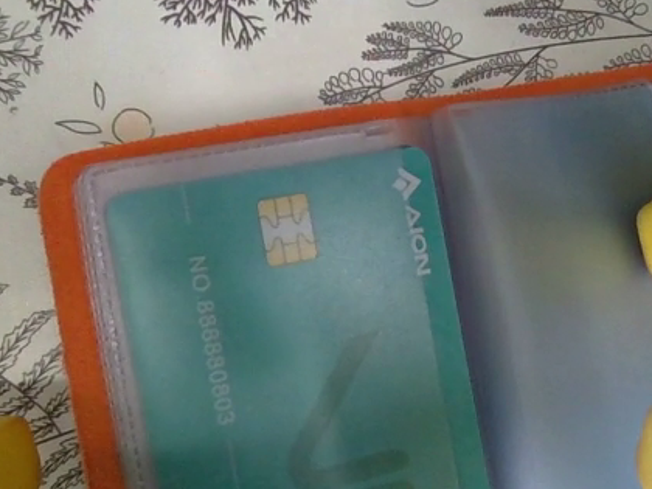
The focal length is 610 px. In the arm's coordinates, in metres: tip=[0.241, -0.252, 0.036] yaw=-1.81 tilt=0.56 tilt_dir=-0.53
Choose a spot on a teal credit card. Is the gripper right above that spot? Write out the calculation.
Teal credit card: pixel (289, 374)
Spot straight below the gripper: (327, 426)
Error right in the picture: about -0.006 m
Error up in the picture: about 0.010 m
Picture right, in the arm's axes = (cos(yaw), sin(yaw)) = (cos(-1.81), sin(-1.81)) = (-0.237, -0.972)
Picture up, in the arm's axes = (-sin(yaw), cos(yaw)) = (0.972, -0.237)
Move = error right * picture right + error up * picture up = -0.006 * (-0.237, -0.972) + 0.010 * (0.972, -0.237) = (0.011, 0.003) m
New position = tip + move = (0.241, -0.252) + (0.011, 0.003) = (0.252, -0.249) m
Length of the move = sqrt(0.011^2 + 0.003^2) = 0.011 m
Lined up (within 0.02 m)? 0.011 < 0.02, so yes
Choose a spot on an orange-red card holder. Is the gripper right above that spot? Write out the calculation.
Orange-red card holder: pixel (65, 312)
Spot straight below the gripper: (327, 426)
Error right in the picture: about -0.045 m
Error up in the picture: about 0.020 m
Picture right, in the arm's axes = (cos(yaw), sin(yaw)) = (cos(-1.81), sin(-1.81)) = (-0.237, -0.972)
Picture up, in the arm's axes = (-sin(yaw), cos(yaw)) = (0.972, -0.237)
Move = error right * picture right + error up * picture up = -0.045 * (-0.237, -0.972) + 0.020 * (0.972, -0.237) = (0.030, 0.039) m
New position = tip + move = (0.241, -0.252) + (0.030, 0.039) = (0.271, -0.213) m
Length of the move = sqrt(0.030^2 + 0.039^2) = 0.049 m
Lined up (within 0.02 m)? 0.049 >= 0.02, so no
